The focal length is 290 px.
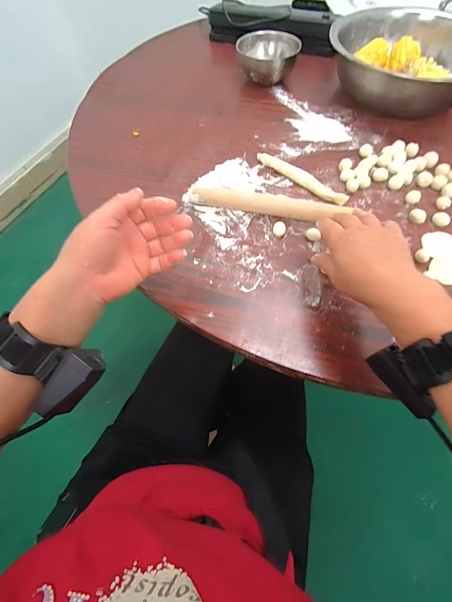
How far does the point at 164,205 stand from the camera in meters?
0.307

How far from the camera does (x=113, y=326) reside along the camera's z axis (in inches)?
19.04

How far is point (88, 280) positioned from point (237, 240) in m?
0.234

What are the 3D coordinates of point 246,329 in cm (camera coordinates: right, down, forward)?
(2.6, 3.7, 36.3)

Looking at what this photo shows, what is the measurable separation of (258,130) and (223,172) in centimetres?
14.3

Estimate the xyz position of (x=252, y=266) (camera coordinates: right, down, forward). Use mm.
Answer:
(37, -48, 411)

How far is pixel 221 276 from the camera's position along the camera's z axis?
15.91 inches

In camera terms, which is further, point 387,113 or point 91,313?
point 387,113

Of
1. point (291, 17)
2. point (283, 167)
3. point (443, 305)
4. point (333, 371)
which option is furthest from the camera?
point (291, 17)

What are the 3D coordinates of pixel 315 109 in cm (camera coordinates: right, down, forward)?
(18.9, -40.2, 61.4)

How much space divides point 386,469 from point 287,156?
106.8cm

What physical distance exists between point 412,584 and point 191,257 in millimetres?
1138

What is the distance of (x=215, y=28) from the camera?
32.19 inches

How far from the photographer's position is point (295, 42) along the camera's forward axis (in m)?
0.635

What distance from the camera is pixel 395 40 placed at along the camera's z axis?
0.625 metres

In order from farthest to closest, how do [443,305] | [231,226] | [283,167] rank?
[283,167] → [231,226] → [443,305]

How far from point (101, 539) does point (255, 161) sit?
1.802ft

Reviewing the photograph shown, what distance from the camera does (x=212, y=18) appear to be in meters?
0.799

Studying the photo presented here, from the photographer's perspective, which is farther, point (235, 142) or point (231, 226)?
point (235, 142)

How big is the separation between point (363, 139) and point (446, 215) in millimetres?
229

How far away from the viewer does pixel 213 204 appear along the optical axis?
1.525 ft

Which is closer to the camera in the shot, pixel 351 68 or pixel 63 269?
pixel 63 269

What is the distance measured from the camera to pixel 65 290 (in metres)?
0.255
